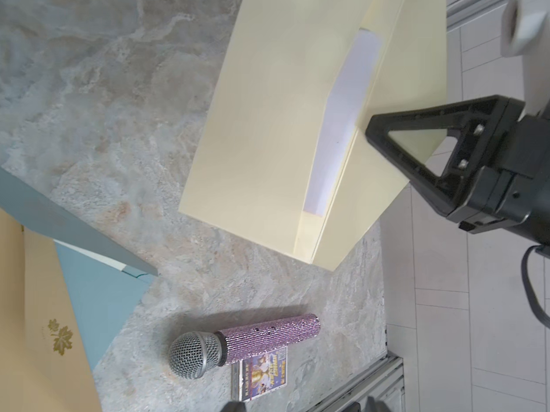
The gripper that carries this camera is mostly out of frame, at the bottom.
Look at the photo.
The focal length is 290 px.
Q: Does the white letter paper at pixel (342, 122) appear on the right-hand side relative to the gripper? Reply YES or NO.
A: YES
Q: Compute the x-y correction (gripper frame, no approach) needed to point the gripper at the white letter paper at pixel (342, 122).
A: right 2.7 centimeters, up 6.5 centimeters
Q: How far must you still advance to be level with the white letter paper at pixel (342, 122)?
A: ~17.3 centimeters
